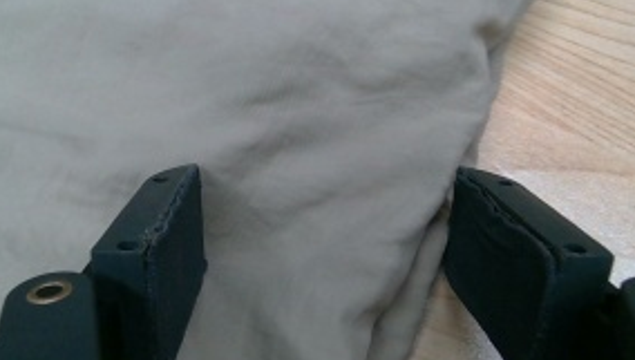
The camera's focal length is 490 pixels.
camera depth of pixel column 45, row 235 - 0.10 m
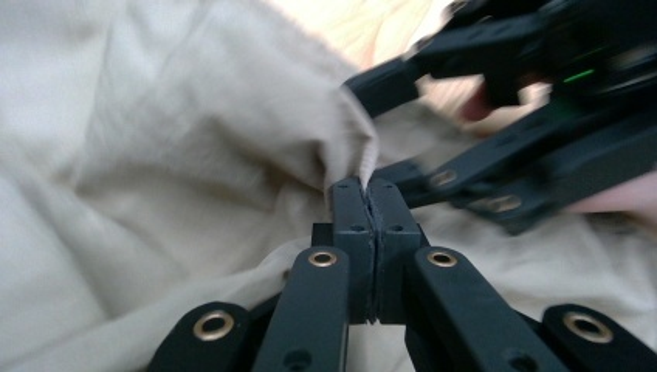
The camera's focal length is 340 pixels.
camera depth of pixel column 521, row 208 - 0.10 m
